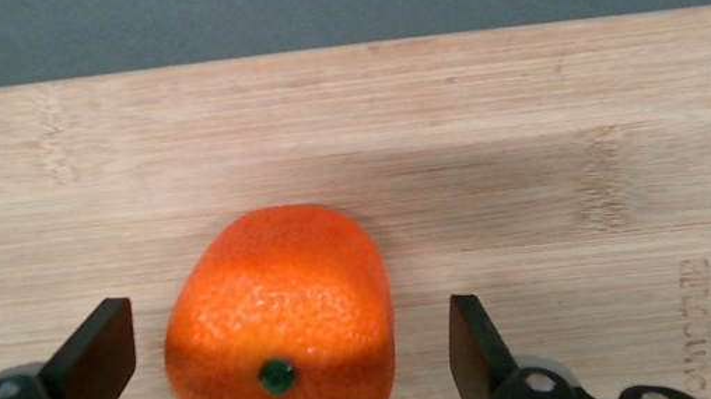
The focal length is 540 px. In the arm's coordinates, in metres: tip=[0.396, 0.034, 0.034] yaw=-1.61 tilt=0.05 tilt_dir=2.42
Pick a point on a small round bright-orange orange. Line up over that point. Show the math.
Small round bright-orange orange: at (279, 329)
Where the gripper would land: (293, 331)
Offset right in the picture ≈ -0.001 m
Offset up in the picture ≈ 0.015 m
Picture right, in the arm's axes = (cos(yaw), sin(yaw)) = (cos(-1.61), sin(-1.61)) = (-0.039, -0.999)
Picture up, in the arm's axes = (-sin(yaw), cos(yaw)) = (0.999, -0.039)
Move = offset right × picture right + offset up × picture up = -0.001 × (-0.039, -0.999) + 0.015 × (0.999, -0.039) = (0.015, 0.000) m
Target = tip + move = (0.396, 0.034) + (0.015, 0.000) = (0.411, 0.034) m
Length of the move = √(0.015² + 0.000²) = 0.015 m
Lined up before moving (within 0.02 m)? 0.015 < 0.02, so yes
